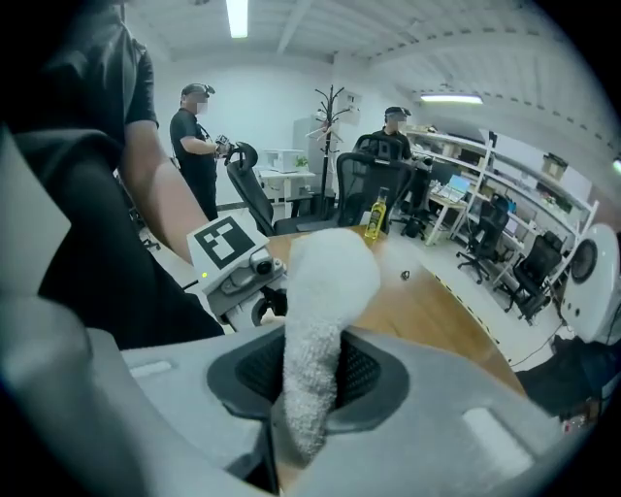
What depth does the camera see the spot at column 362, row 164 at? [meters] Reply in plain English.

The spot at column 362, row 164 lies at roughly 0.804 meters from the camera.

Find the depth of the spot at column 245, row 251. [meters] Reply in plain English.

Looking through the camera, the spot at column 245, row 251 is about 0.146 meters away.

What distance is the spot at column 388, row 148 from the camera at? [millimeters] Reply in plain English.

From where the picture was taken, the spot at column 388, row 148 is about 696 millimeters away.

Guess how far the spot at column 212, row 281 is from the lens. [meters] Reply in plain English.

From the viewpoint of this photo, the spot at column 212, row 281 is 0.122 meters away.

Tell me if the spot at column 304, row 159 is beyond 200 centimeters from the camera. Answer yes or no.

no

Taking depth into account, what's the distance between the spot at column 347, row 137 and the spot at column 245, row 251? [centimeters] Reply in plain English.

The actual distance between the spot at column 347, row 137 and the spot at column 245, row 251 is close to 319.0 centimeters.

